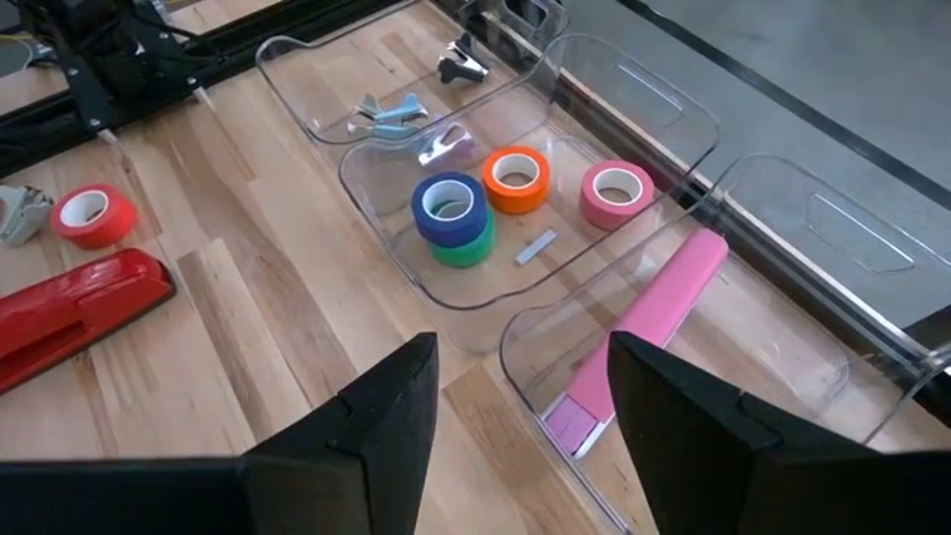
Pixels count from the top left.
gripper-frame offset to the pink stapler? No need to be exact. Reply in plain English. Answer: Go 5 centimeters to the right, 14 centimeters down and 16 centimeters forward.
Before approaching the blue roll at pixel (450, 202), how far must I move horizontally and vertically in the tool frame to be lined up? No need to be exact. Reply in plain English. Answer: Aligning the claw with the blue roll at pixel (450, 202) in the gripper frame takes 4 centimeters to the left and 4 centimeters down.
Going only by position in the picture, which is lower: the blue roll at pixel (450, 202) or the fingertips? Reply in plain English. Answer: In the picture, the fingertips appear lower than the blue roll at pixel (450, 202).
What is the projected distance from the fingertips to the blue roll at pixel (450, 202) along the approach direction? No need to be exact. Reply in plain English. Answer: 31 centimeters or so.
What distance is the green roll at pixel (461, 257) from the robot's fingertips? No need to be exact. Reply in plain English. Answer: About 31 centimeters.
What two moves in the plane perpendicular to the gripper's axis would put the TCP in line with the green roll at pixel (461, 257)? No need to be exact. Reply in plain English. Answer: In the gripper frame, pointing the fingers straight at the green roll at pixel (461, 257) calls for a shift of 3 centimeters to the left and 8 centimeters down.
